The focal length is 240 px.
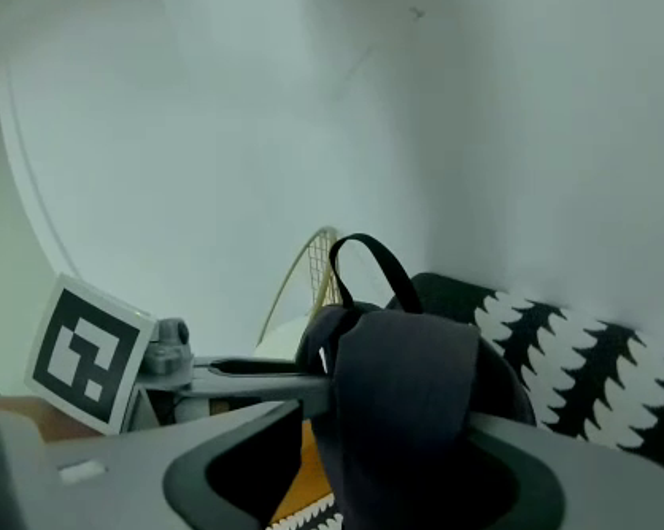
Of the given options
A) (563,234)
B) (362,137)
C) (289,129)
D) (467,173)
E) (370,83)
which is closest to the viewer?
(563,234)

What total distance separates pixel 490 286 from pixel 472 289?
0.02m

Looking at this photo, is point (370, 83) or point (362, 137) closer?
point (370, 83)

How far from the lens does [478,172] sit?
18.7 cm

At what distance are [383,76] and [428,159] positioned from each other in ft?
0.34

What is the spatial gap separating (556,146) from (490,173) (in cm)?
6.3

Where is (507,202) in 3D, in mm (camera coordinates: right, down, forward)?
(148, -59, 173)

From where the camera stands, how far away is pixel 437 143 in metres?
0.21

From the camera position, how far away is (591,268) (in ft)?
0.40

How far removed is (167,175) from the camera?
3.282ft

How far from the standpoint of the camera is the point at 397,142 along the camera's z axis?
0.861 feet

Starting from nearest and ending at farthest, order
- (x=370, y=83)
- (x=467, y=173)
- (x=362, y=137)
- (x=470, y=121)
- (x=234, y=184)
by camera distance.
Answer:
(x=470, y=121) < (x=467, y=173) < (x=370, y=83) < (x=362, y=137) < (x=234, y=184)

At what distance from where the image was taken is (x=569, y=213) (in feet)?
0.41

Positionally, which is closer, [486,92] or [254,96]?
[486,92]

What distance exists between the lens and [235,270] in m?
1.02

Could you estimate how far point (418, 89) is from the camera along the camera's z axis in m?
0.20

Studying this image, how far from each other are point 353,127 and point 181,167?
37.68 inches

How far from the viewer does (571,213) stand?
0.12m

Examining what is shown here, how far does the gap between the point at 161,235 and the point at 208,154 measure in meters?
0.47

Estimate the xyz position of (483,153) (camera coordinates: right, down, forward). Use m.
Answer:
(0.125, -0.100, 0.174)

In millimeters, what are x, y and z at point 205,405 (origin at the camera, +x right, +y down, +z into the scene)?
(-82, 85, 130)

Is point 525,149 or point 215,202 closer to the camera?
point 525,149

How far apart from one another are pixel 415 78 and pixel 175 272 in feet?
3.97
